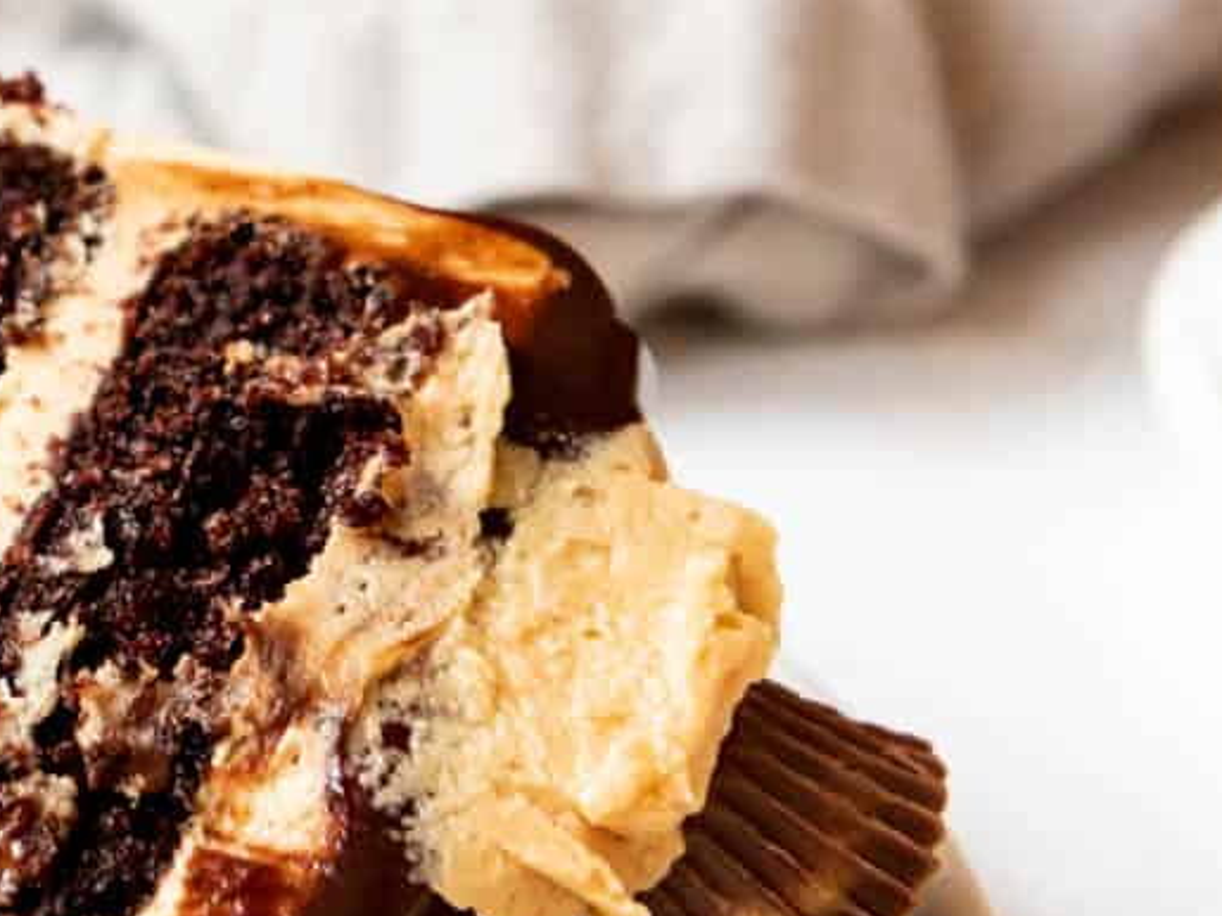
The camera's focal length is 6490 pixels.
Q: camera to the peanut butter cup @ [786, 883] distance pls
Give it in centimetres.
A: 47.4 cm
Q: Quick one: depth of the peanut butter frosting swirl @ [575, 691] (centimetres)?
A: 46.9 cm
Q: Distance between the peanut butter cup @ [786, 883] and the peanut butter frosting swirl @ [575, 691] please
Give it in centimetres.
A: 2.2 cm
